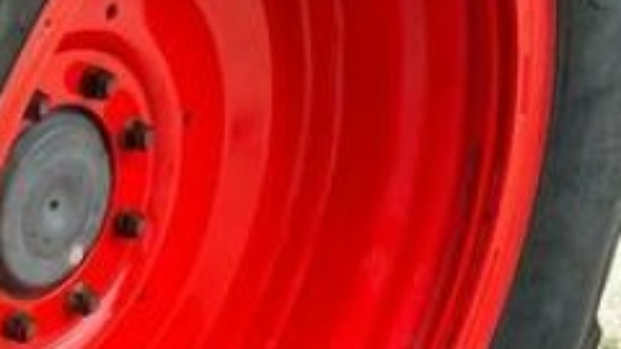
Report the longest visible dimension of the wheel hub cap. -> Taking its longest dimension, the wheel hub cap measures about 0.17 m.
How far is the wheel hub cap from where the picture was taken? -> Looking through the camera, the wheel hub cap is about 2.58 m away.
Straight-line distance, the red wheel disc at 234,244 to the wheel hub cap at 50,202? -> In the real scene, the red wheel disc at 234,244 and the wheel hub cap at 50,202 are separated by 0.42 m, point to point.
